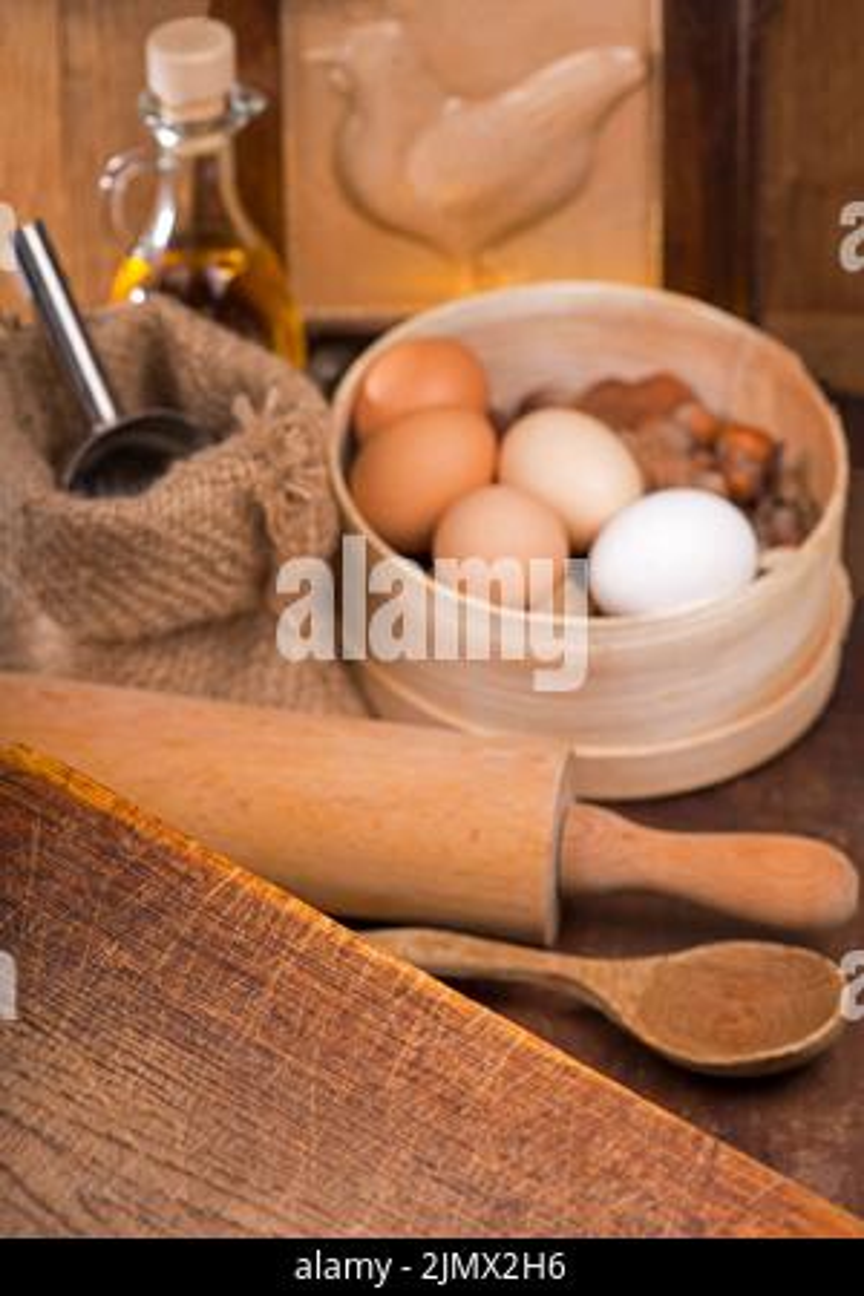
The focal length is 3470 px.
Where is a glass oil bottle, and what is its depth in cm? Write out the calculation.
Position in the image: (200, 194)
Endpoints: (168, 24), (228, 326)
Size in pixels = √((228 - 168)² + (326 - 24)²) = 308 px
True size ≈ 12.0 cm
Depth = focal length × true size / size in pixels = 3470 × 12.0 / 308 = 135.2 cm
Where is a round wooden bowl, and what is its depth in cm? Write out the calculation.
Position in the image: (663, 658)
Endpoints: (583, 283), (692, 784)
Size in pixels = √((692 - 583)² + (784 - 283)²) = 513 px
True size ≈ 18.3 cm
Depth = focal length × true size / size in pixels = 3470 × 18.3 / 513 = 123.8 cm
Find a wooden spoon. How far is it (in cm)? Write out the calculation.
Position in the image: (669, 992)
Endpoints: (364, 934), (842, 1026)
Size in pixels = √((842 - 364)² + (1026 - 934)²) = 487 px
True size ≈ 15.9 cm
Depth = focal length × true size / size in pixels = 3470 × 15.9 / 487 = 113.3 cm
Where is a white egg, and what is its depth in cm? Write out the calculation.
Position in the image: (672, 554)
Endpoints: (588, 577), (753, 531)
Size in pixels = √((753 - 588)² + (577 - 531)²) = 171 px
True size ≈ 6.0 cm
Depth = focal length × true size / size in pixels = 3470 × 6.0 / 171 = 121.8 cm
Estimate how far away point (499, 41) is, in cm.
139.7
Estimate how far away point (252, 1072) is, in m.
1.004
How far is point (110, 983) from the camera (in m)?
1.020
